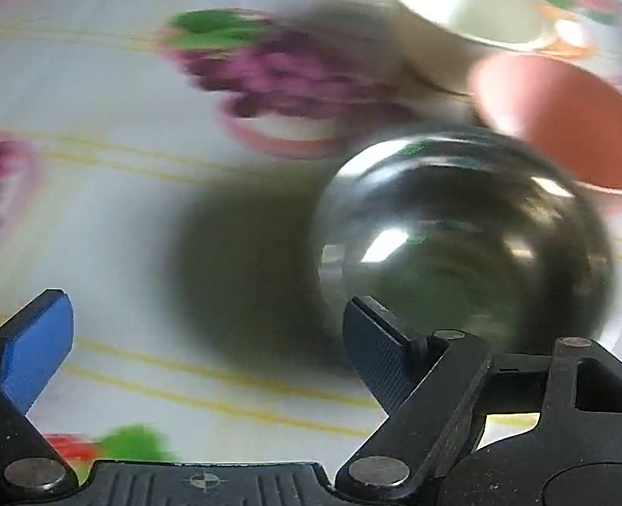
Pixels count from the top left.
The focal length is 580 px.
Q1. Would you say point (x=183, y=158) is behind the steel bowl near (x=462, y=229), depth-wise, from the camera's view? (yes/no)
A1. yes

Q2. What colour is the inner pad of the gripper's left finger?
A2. The inner pad of the left finger is blue.

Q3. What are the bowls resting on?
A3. The bowls are resting on a white tablecloth with a printed fruit pattern and yellow lines.

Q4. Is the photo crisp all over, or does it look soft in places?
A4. It looks soft in places, with the printed pattern on the cloth rather blurry.

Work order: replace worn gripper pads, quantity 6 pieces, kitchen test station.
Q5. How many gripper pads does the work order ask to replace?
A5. The work order asks for 6 pieces.

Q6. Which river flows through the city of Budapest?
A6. The Danube

